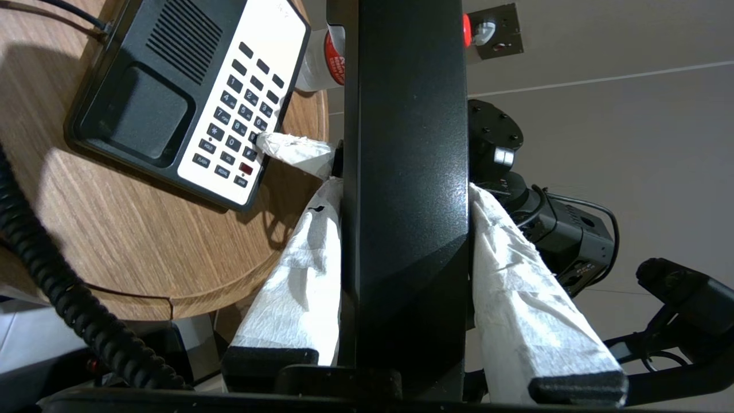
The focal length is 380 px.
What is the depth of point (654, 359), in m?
0.276
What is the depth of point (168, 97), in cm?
27.0
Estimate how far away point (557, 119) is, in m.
0.919
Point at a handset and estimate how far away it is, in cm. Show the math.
Pixel: (406, 172)
Opposite edges: (343, 203), (466, 196)
Size in pixels = sqrt((466 - 343)^2 + (203 - 196)^2) = 123 px
Physical size: about 3.3 cm
Depth = focal length * physical size / size in pixels = 380 * 3.3 / 123 = 10.2 cm
